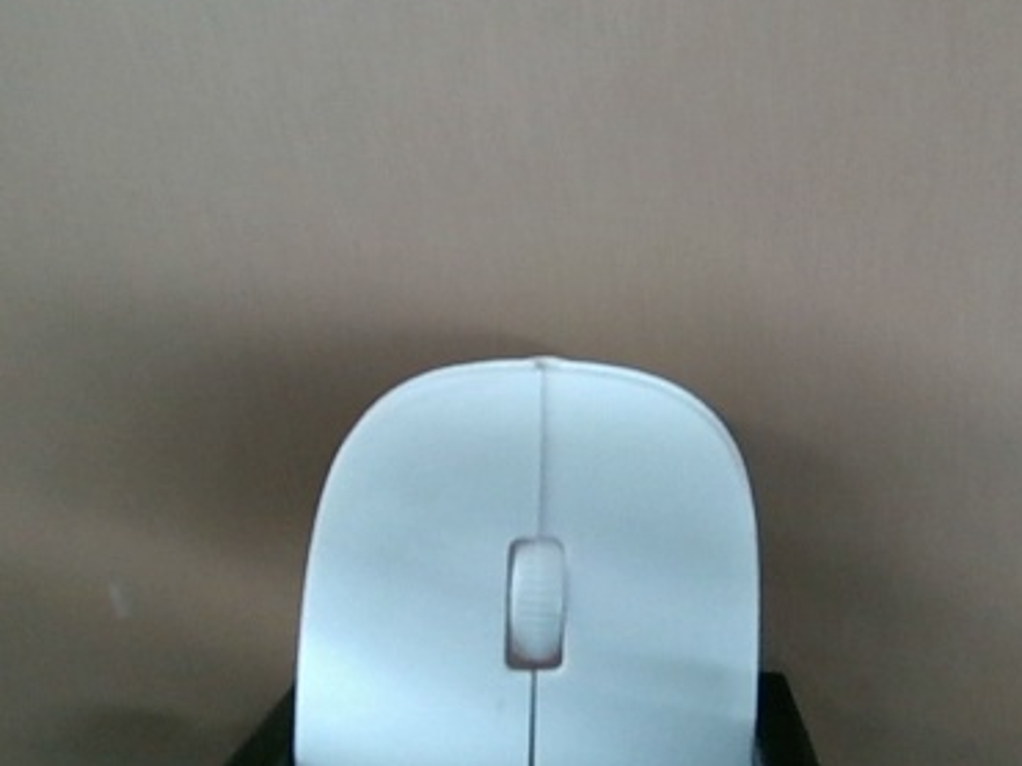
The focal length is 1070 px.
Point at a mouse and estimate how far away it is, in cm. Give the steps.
Pixel: (530, 648)
Opposite edges: (298, 665), (756, 665)
Size in pixels = 756 - 298 = 458 px
True size ~ 5.5 cm
Distance = focal length * true size / size in pixels = 1070 * 5.5 / 458 = 12.8 cm
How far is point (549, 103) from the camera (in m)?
0.144
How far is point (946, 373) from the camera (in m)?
0.156
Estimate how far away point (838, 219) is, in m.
0.151
